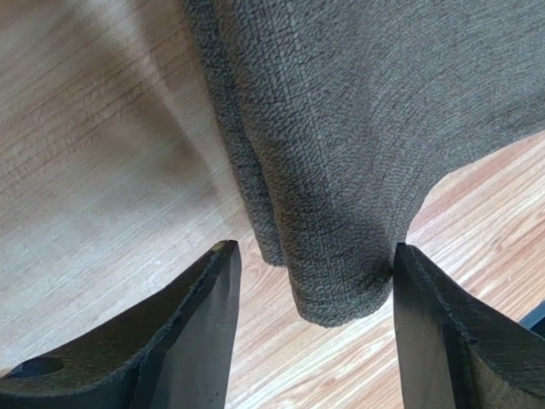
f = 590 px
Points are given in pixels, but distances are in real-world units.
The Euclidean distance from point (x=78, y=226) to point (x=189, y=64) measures 0.048 m.
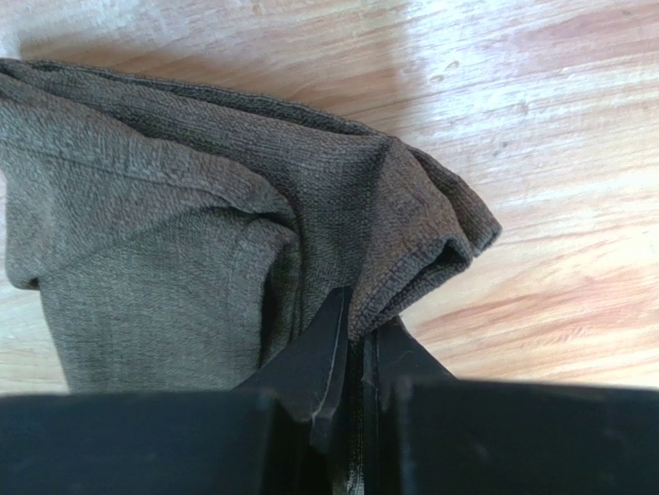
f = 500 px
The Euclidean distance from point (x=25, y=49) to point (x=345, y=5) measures 0.087 m.
